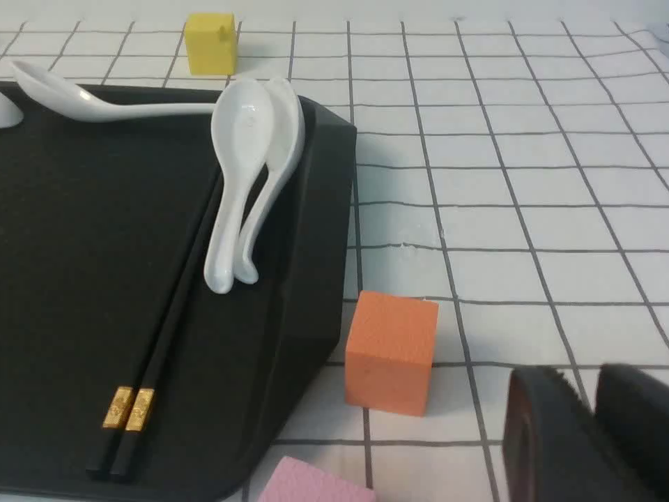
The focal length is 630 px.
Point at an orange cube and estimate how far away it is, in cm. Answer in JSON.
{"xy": [390, 352], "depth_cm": 25.5}
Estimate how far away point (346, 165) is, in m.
0.38
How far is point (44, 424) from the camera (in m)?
0.27
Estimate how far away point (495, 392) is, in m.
0.29
